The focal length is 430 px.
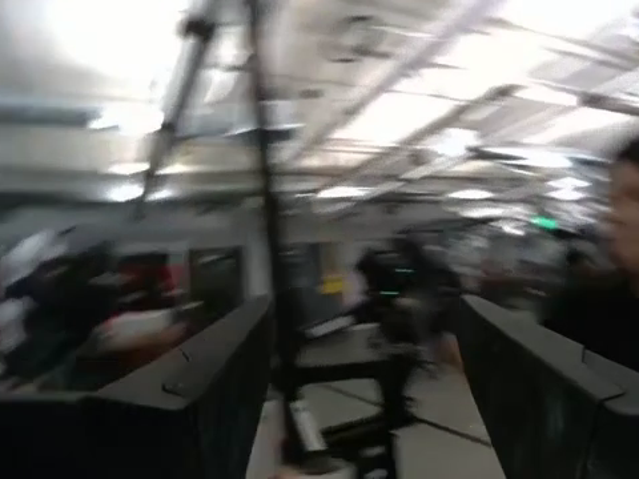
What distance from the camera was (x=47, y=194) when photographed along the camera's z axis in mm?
4177

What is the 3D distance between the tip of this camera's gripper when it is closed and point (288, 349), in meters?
0.736

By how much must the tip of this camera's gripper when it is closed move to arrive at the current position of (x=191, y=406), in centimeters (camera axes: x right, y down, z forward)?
(-3.1, 0.2, -5.2)

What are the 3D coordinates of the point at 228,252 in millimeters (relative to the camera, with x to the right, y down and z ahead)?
(-1004, 141, 4803)

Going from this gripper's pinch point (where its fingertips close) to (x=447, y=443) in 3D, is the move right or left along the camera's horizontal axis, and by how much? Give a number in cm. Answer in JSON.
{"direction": "right", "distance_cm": 87.0}

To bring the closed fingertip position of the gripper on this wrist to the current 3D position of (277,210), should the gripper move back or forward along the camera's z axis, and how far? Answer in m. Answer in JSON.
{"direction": "forward", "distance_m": 0.737}

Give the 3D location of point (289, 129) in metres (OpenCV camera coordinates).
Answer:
(-0.260, -0.959, 3.789)

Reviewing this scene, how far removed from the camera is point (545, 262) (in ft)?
13.312

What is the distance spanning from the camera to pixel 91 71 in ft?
10.067

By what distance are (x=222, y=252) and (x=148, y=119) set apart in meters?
1.688

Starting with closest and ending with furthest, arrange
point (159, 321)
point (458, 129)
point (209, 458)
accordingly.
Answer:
point (209, 458) → point (159, 321) → point (458, 129)

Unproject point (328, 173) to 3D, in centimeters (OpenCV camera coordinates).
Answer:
(9.3, -69.0, 453.6)

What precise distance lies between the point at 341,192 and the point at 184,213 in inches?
67.17

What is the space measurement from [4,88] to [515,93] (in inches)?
154.72

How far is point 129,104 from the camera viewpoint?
3.416 meters

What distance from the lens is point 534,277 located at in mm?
4073

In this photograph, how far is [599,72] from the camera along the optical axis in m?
3.319

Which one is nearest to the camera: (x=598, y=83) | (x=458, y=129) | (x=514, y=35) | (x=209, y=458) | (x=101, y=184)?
(x=209, y=458)

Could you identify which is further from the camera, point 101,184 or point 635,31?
point 101,184

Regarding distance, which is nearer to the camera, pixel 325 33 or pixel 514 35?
pixel 325 33

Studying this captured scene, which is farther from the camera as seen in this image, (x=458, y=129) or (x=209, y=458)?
(x=458, y=129)

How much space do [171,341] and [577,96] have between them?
12.268ft

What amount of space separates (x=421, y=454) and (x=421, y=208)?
106.86 inches

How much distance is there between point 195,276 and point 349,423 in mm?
3946

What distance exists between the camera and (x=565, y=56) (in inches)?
125.19

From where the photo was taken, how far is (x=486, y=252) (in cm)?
437.9

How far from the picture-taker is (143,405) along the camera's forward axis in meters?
0.047
